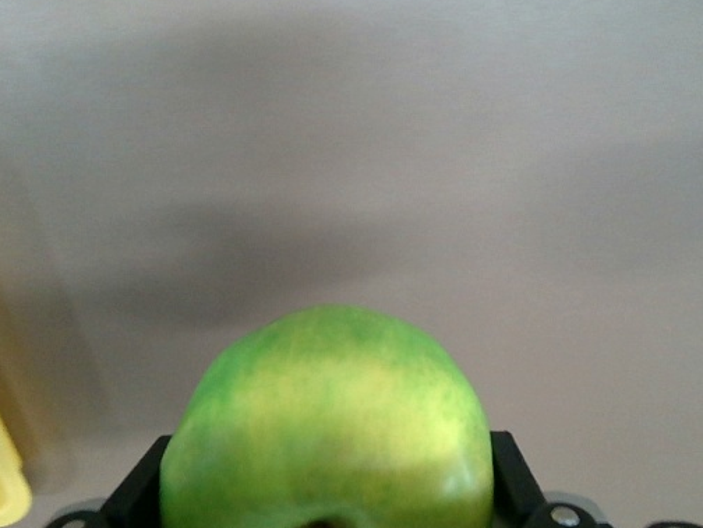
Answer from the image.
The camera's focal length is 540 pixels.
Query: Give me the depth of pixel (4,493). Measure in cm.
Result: 41.1
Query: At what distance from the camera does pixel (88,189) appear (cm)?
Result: 31.7
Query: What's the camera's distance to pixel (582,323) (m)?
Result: 0.346
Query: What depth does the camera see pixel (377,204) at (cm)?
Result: 31.5
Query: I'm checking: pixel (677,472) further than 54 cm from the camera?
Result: Nope
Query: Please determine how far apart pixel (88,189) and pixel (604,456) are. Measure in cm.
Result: 39.8
